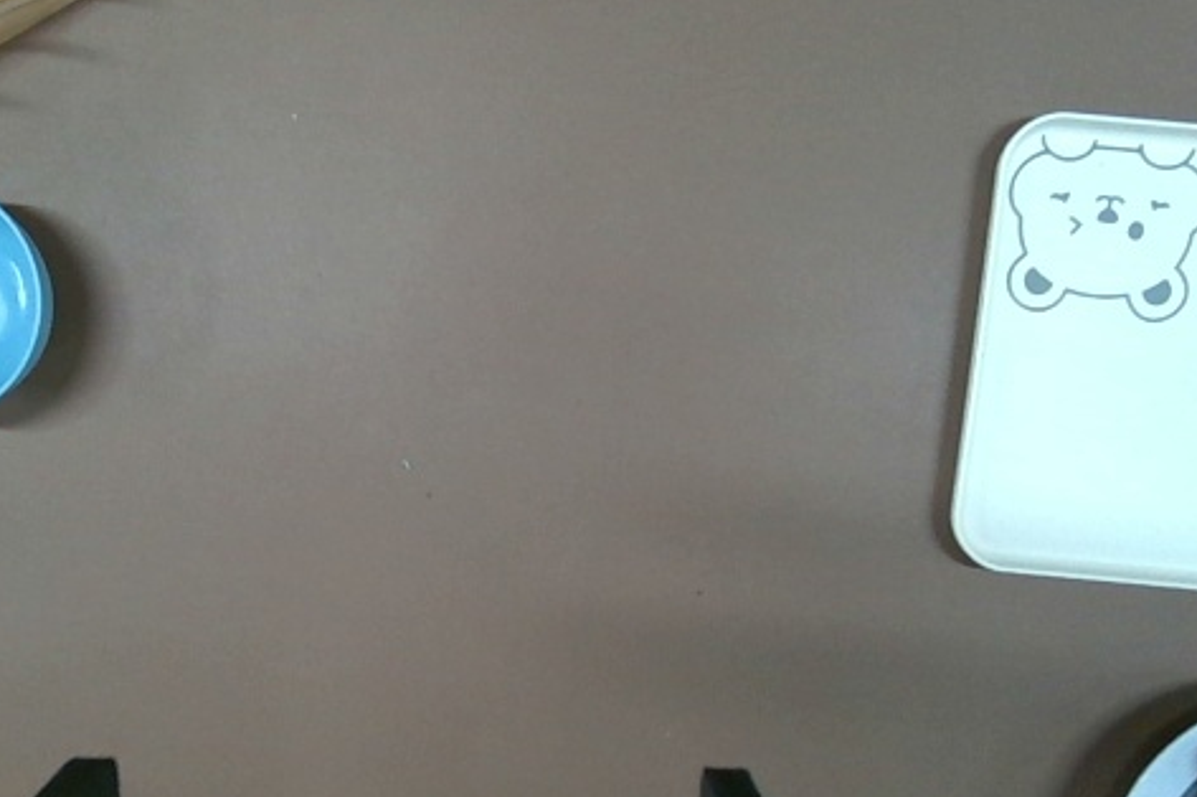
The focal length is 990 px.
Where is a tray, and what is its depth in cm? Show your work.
Location: (1117, 458)
Endpoints: (1112, 579), (1153, 124)
Size in the image = sqrt((1153 - 1112)^2 + (579 - 124)^2) = 457 px
Real size ≈ 26.6 cm
Depth = focal length * real size / size in the image = 990 * 26.6 / 457 = 57.6 cm
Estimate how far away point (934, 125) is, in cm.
56.9
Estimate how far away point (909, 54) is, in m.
0.57
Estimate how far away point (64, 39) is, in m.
0.58
